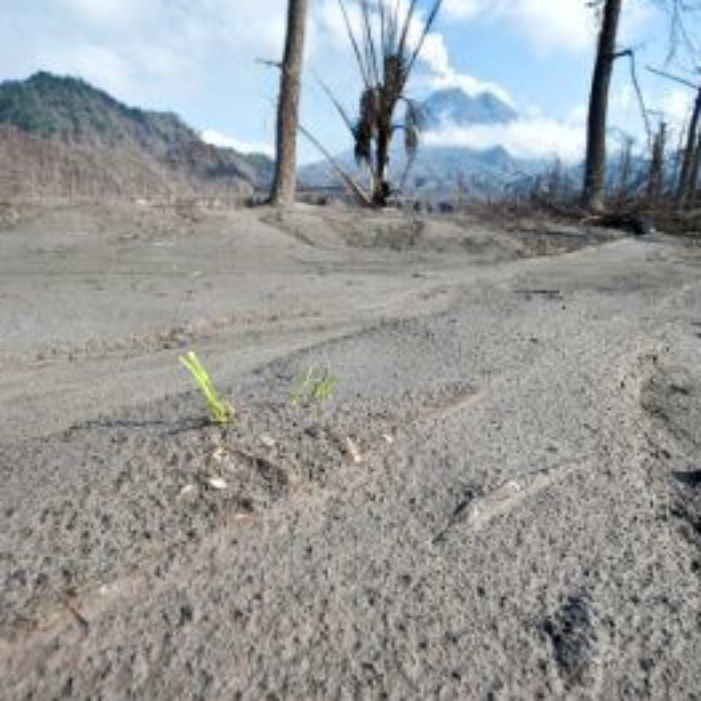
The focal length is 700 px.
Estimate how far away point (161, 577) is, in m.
0.637
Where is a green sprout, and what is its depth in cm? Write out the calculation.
Position in the image: (206, 387)
Endpoints: (187, 353), (227, 422)
Apparent size = sqrt((227 - 187)^2 + (422 - 353)^2) = 80 px
Real size: about 10.0 cm
Depth = focal length * real size / apparent size = 700 * 10.0 / 80 = 87.5 cm
